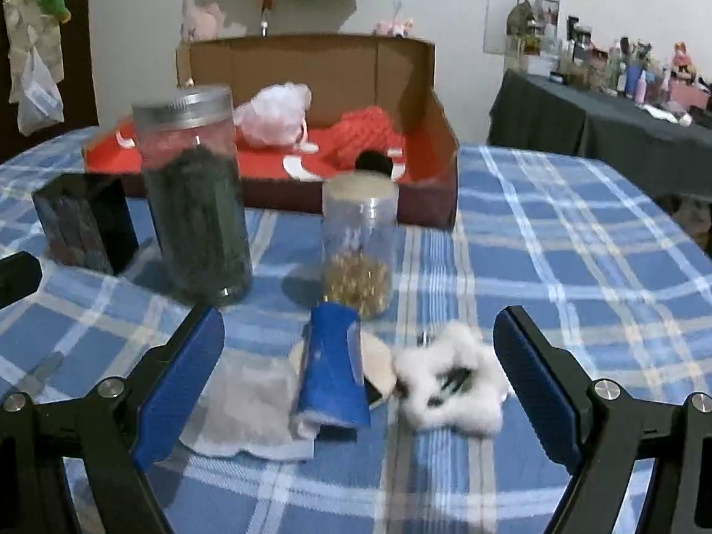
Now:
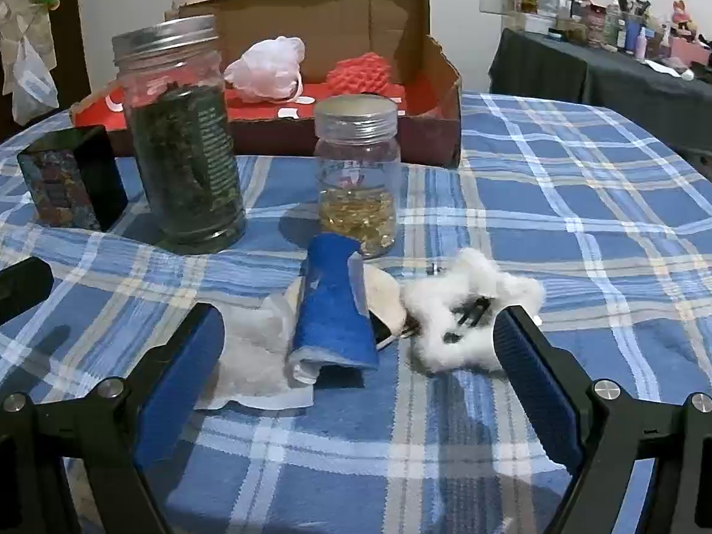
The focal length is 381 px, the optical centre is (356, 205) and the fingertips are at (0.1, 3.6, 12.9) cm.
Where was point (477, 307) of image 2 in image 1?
[459, 374]
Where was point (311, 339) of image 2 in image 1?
[313, 402]
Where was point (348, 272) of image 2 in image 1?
[347, 343]
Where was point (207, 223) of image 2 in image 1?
[216, 280]
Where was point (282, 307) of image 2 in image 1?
[287, 370]
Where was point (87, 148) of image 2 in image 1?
[101, 197]
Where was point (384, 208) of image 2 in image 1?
[381, 276]
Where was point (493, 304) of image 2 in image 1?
[473, 373]
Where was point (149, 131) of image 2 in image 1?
[165, 193]
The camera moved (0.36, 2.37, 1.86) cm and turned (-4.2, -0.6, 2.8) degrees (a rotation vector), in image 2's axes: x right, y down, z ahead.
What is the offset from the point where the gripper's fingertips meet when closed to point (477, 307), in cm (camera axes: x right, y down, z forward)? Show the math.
In image 1: (459, 374)
Lens distortion: too large to triangulate
Depth by eye ≈ 15.4 cm
Right of the camera ≈ 5.2 cm
Down from the camera ≈ 4.4 cm
Offset = (right, down, depth) - fingertips = (5.2, 4.4, 15.4) - (0.1, 3.6, 12.9) = (5.1, 0.8, 2.5) cm
Between the fingers? no
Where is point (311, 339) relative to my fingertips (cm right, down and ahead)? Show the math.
In image 1: (313, 402)
Lens distortion: too large to triangulate
Depth by eye ≈ 12.3 cm
Right of the camera ≈ -1.5 cm
Down from the camera ≈ 4.5 cm
Offset = (right, down, depth) - fingertips = (-1.5, 4.5, 12.3) - (0.1, 3.6, 12.9) = (-1.6, 0.9, -0.6) cm
Between the fingers? yes
